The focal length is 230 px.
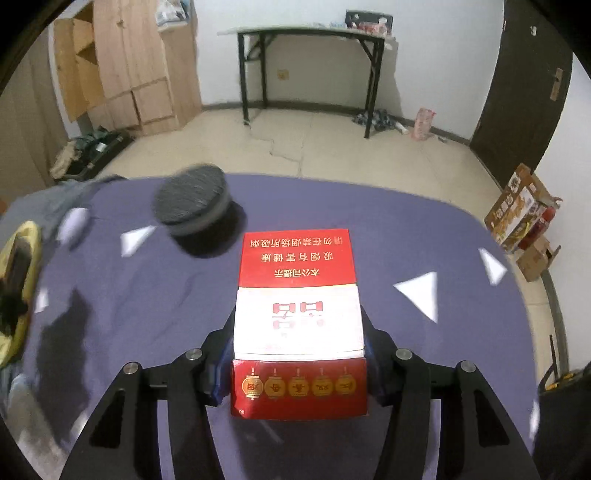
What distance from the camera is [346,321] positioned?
9.1cm

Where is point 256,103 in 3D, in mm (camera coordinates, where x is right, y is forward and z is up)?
(-342, 1741, 1272)

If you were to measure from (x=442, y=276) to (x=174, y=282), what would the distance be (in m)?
0.236

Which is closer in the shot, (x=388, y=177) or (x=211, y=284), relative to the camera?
(x=211, y=284)

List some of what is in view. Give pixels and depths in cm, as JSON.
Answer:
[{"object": "round dark puck-shaped container", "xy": [196, 206], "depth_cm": 16.3}]

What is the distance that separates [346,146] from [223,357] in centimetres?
146.9

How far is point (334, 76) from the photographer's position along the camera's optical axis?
144.8 cm

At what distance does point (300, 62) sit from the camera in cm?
138.5

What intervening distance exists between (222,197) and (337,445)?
0.656 ft

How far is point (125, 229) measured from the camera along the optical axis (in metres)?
0.222

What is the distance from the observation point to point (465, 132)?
1.456 meters

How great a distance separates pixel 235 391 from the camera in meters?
0.076

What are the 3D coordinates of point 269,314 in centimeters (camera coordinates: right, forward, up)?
(-1.1, 9.3, -2.7)

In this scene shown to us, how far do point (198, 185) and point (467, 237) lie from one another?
10.47 inches

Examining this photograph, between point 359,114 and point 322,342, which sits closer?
point 322,342

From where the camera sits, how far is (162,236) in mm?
214

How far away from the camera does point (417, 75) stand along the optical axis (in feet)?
4.054

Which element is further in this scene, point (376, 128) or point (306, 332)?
point (376, 128)
